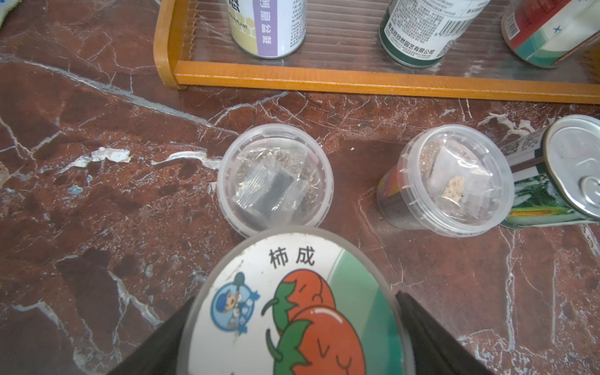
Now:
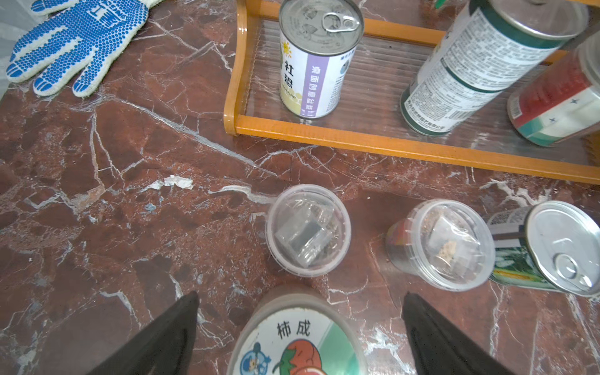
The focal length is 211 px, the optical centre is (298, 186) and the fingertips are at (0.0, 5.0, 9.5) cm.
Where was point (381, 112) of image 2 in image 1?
[358, 47]
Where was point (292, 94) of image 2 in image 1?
[242, 22]
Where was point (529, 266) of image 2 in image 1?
[551, 196]
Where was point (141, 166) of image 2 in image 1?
[59, 141]
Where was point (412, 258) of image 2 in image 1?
[412, 203]
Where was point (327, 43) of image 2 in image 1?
out of view
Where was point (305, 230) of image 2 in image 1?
[273, 186]
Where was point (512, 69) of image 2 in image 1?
out of view
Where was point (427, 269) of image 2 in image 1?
[432, 214]
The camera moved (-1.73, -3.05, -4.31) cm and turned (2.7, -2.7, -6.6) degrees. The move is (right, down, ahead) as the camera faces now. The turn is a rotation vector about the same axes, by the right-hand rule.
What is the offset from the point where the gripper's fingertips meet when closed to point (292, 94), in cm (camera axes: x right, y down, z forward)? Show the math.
In image 1: (242, 22)
Lens distortion: small
With the camera's turn undone = (242, 22) rotated by (-2.7, 2.7, 6.6) degrees = (272, 34)
Disparity in y = 34 - 94 = -60 px
Pixels from centre = 34 - 186 = -152 px
Depth = (focal length · move down - pixels from centre · move ahead) / disparity = (211 · (-3.05) - (-152) · (-4.31)) / (-60) = (-643.55 - 655.12) / (-60) = -1298.67 / (-60) = 21.6 cm
Right of the camera ≈ -0.6 cm
Down from the camera ≈ -8.9 cm
From the fingertips = (right, down, depth) - fingertips = (-0.6, -8.9, 21.6) - (0.0, 5.0, 9.5) = (-0.6, -13.9, 12.1) cm
Would closing now pinch that exact spot? no
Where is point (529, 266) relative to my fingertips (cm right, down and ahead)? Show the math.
In image 1: (551, 196)
Lens distortion: small
With the camera's turn undone = (551, 196) rotated by (-2.7, 2.7, 6.6) degrees = (575, 239)
Disparity in x = 575 - 529 = 46 px
Pixels from centre = 575 - 298 = 277 px
Depth = (focal length · move right - pixels from centre · move ahead) / disparity = (211 · (-1.73) - 277 · (-4.31)) / 46 = (-365.03 - (-1193.87)) / 46 = 828.84 / 46 = 18.0 cm
Right of the camera ≈ 19.8 cm
Down from the camera ≈ 6.4 cm
From the fingertips = (right, down, depth) - fingertips = (19.8, 6.4, 18.0) - (0.0, 5.0, 9.5) = (19.8, 1.4, 8.5) cm
Would closing now pinch that exact spot? no
